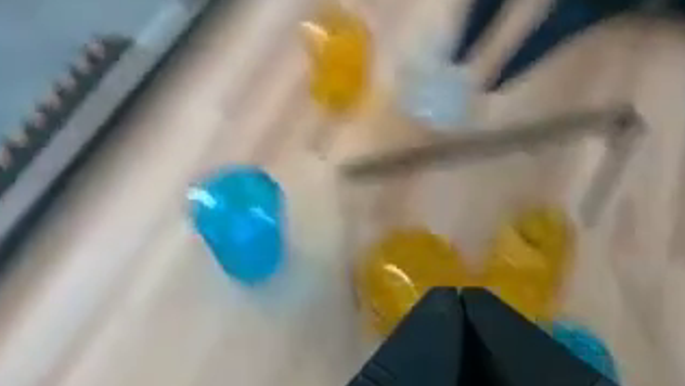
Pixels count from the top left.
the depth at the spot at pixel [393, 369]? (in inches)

Approximately 2.9 in.

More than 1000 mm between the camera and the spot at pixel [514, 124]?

No.

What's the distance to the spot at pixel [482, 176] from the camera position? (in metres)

Depth: 0.645 m.

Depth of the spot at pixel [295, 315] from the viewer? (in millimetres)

Roughly 576 mm.

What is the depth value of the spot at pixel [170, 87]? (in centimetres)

71.0 cm from the camera.

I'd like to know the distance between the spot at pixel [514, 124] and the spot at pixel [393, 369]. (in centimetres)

Just about 62.9 cm.

